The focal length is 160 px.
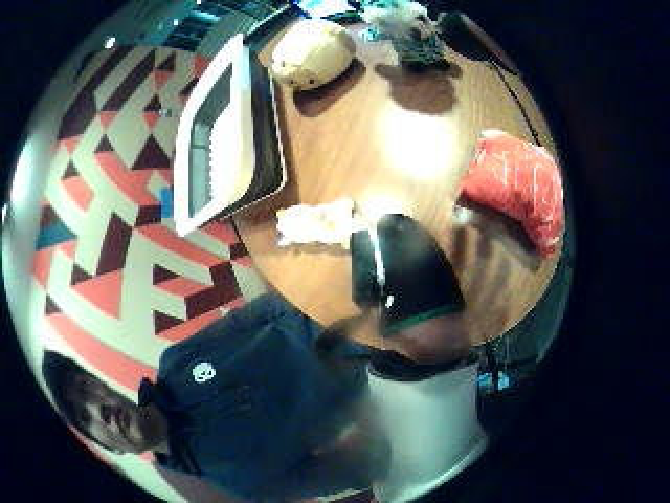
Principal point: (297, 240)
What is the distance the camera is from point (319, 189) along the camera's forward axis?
0.744 feet

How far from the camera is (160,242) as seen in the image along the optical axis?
1619 millimetres

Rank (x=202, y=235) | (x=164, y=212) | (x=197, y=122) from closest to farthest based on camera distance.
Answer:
(x=197, y=122) < (x=164, y=212) < (x=202, y=235)

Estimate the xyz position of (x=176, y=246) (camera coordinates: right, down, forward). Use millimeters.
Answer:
(-1496, 68, 1734)

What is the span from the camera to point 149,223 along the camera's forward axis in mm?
1698

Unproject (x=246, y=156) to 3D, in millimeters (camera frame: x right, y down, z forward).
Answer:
(-51, -84, 146)

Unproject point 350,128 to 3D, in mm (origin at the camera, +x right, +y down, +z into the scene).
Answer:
(71, -149, 183)

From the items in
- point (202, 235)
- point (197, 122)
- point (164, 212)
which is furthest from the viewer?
point (202, 235)

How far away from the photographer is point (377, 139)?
0.164 m

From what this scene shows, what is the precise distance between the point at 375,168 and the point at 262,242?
23.8 cm

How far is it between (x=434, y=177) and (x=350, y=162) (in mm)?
102

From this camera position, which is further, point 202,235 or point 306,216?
point 202,235

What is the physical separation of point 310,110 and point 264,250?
0.879 feet

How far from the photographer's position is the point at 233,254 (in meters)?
2.136

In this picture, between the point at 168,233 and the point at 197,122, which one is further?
the point at 168,233

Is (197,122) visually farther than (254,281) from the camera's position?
No

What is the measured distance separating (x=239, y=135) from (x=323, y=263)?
0.192 m

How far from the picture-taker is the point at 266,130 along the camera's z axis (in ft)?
0.684

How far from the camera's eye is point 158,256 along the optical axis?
146.8 cm

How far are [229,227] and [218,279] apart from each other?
46.23 inches

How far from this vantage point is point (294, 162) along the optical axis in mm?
251

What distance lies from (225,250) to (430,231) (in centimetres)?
228.5

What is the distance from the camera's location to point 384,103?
0.149 m
